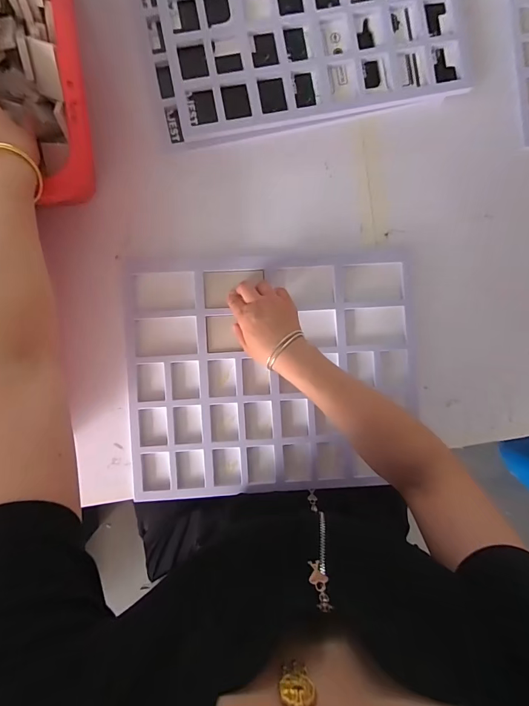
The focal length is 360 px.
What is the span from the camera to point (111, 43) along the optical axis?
0.52m

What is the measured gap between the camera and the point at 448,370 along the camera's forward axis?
55.8 cm

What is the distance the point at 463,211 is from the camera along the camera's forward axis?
55.6 centimetres

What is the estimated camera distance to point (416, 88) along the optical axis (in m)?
0.53

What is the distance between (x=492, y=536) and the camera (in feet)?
0.99

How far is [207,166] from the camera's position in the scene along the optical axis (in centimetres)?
51.9

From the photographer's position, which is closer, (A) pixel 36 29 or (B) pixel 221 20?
(A) pixel 36 29

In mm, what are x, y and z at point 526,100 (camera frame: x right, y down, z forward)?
(391, -377, 543)

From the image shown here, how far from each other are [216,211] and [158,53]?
0.24 meters

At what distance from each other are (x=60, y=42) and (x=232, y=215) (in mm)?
263

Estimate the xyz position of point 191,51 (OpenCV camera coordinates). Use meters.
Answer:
(-0.104, -0.431, 0.519)

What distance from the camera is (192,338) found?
0.54 meters

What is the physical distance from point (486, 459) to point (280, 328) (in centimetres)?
131.6

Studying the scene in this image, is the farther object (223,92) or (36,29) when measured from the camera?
(223,92)

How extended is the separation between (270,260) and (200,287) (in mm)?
114

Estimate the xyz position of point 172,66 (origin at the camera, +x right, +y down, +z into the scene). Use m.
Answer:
(-0.130, -0.407, 0.516)

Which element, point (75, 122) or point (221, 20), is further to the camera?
point (221, 20)

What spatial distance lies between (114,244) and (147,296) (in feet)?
0.30

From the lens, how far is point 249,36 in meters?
0.52

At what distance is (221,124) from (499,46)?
421 millimetres

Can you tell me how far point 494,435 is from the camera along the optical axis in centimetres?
56.2
